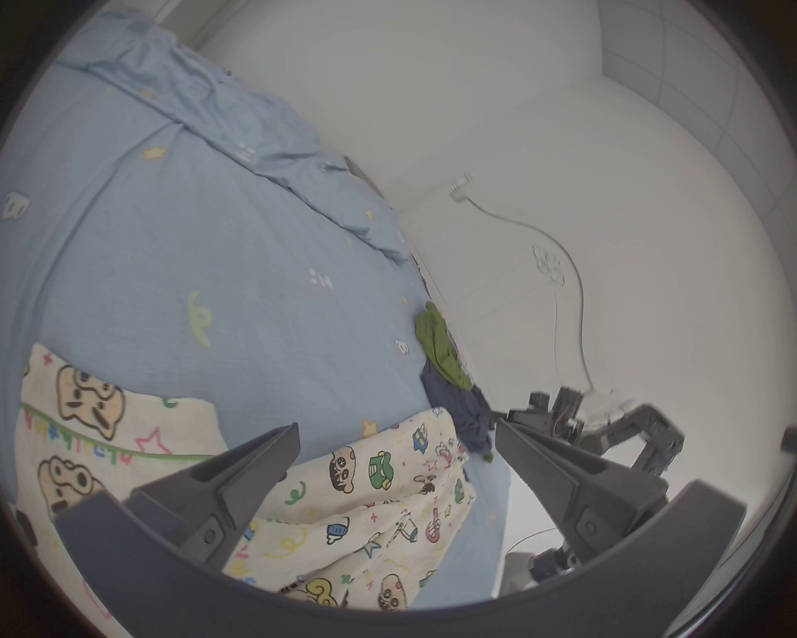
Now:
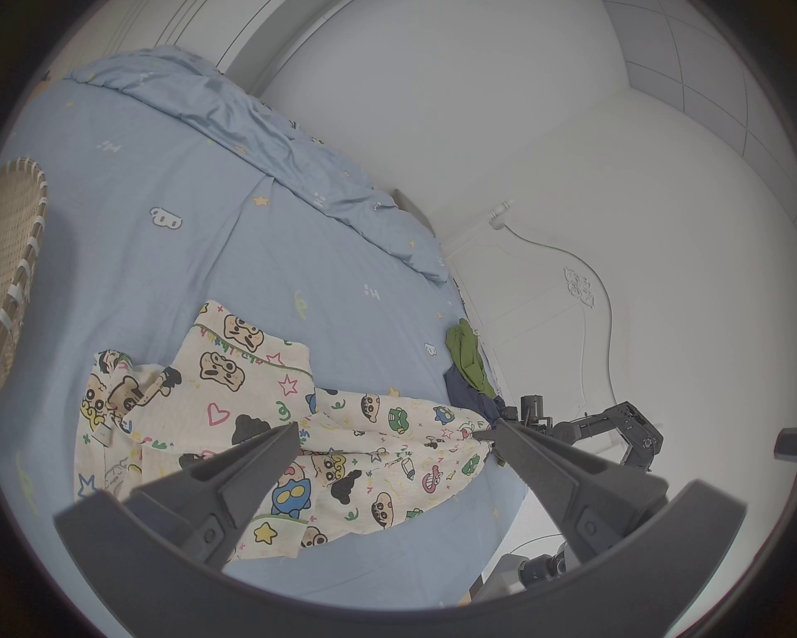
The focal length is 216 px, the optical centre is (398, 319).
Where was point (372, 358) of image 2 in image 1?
[333, 384]
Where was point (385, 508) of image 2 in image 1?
[394, 592]
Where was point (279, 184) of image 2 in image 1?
[190, 132]
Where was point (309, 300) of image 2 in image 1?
[215, 305]
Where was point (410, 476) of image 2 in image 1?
[412, 539]
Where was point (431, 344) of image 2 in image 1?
[401, 339]
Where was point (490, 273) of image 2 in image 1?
[452, 249]
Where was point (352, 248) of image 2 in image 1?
[290, 217]
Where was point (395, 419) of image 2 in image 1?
[377, 470]
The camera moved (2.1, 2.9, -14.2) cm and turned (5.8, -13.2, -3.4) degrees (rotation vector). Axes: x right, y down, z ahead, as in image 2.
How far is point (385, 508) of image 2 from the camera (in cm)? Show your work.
Match in image 1: (394, 592)
Lens distortion: too large to triangulate
Depth by eye: about 23.4 cm
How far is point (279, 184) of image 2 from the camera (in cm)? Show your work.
Match in image 1: (190, 132)
Lens distortion: too large to triangulate
Depth by eye: about 42.0 cm
